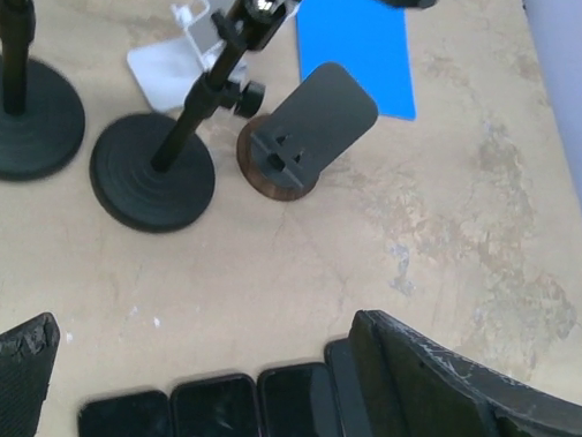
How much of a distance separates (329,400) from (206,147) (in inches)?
10.36

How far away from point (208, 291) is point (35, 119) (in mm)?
203

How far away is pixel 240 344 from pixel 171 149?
0.593ft

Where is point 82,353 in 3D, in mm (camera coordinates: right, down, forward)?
(-164, 105, 368)

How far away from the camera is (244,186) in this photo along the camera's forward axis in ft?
1.587

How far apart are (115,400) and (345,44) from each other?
1.515 feet

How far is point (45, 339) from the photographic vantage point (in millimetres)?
130

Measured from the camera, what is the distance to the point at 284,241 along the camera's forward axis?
488 millimetres

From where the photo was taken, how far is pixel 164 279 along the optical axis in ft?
1.370

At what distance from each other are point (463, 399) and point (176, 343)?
1.153 ft

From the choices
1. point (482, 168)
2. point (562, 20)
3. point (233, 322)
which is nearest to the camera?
point (233, 322)

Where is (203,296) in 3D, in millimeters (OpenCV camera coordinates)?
(-78, 69, 431)

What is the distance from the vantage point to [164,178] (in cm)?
42.2

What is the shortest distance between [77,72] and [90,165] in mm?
93

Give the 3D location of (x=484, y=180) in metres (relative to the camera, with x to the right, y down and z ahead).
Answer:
(0.244, -0.048, 0.661)

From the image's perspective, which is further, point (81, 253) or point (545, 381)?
point (545, 381)

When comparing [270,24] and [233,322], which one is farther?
[233,322]

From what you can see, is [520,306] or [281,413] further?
[520,306]

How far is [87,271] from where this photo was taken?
388 mm

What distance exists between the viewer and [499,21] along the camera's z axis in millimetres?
780

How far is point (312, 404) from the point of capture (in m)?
0.443

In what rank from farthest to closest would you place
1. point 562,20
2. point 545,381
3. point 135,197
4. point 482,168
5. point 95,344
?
1. point 562,20
2. point 482,168
3. point 545,381
4. point 135,197
5. point 95,344

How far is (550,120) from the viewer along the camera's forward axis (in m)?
0.773
